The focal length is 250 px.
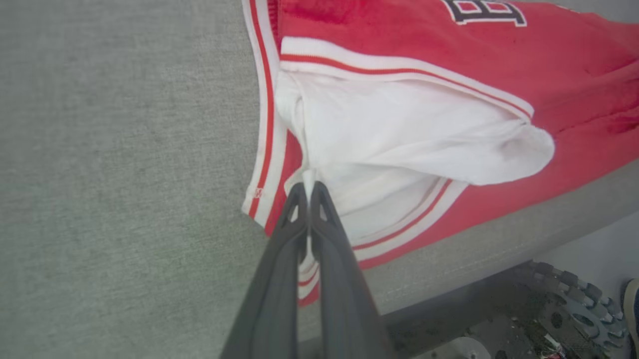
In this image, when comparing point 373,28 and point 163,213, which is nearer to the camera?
point 163,213

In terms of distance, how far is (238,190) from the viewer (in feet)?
0.454

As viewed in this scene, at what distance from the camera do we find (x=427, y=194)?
154mm

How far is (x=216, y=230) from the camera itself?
0.439 ft

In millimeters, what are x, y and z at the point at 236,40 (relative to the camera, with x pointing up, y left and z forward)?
(82, 52, 152)

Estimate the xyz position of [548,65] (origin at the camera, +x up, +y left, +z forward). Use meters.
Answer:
(0.083, -0.181, 0.187)

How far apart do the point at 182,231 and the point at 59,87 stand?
0.353ft

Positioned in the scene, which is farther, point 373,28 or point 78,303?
point 373,28

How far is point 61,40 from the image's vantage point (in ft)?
0.443

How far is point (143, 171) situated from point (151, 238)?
0.118ft

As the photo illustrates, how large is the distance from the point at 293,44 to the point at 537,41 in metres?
0.201

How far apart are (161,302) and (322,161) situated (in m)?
0.111

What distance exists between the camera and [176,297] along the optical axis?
0.412 ft

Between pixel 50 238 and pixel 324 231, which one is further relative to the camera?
pixel 50 238

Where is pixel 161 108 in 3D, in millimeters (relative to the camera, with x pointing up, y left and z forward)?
(35, 89, 136)

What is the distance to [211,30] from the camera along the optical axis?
5.96 inches

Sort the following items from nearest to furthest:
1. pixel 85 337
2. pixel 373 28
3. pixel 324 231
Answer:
pixel 324 231
pixel 85 337
pixel 373 28

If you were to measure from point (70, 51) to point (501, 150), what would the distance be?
0.264m

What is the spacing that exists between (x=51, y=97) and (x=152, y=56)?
0.192 feet

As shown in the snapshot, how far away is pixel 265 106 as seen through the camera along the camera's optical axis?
0.479 feet

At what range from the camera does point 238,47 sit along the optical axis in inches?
5.97

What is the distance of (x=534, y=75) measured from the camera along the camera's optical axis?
0.583 ft

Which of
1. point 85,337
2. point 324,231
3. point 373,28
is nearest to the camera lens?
point 324,231
